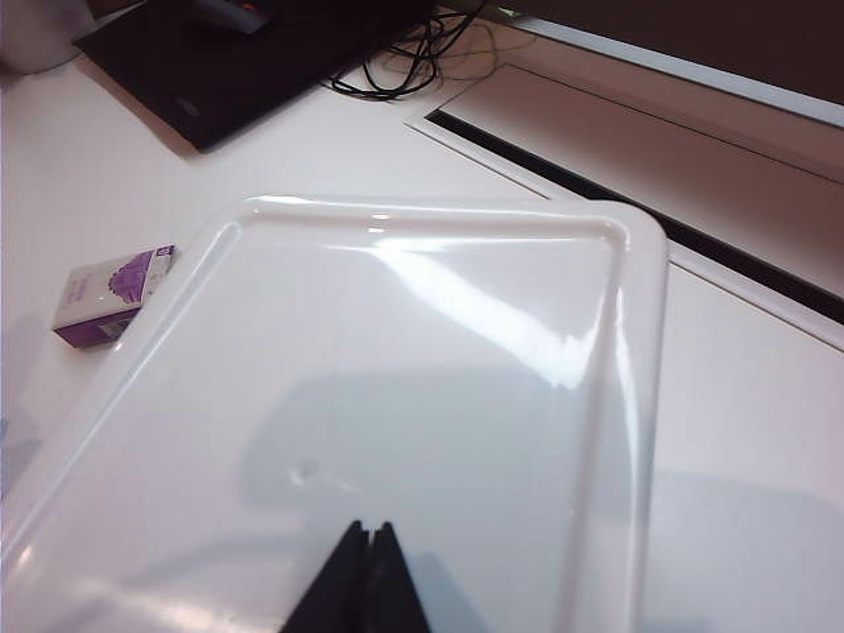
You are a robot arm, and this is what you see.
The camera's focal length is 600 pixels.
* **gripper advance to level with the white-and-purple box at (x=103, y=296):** 0.268 metres.
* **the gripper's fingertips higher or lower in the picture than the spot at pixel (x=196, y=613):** Higher.
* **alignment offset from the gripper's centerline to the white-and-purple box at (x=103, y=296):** Left by 0.205 metres / down by 0.110 metres.
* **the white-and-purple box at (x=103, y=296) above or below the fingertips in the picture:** Above.
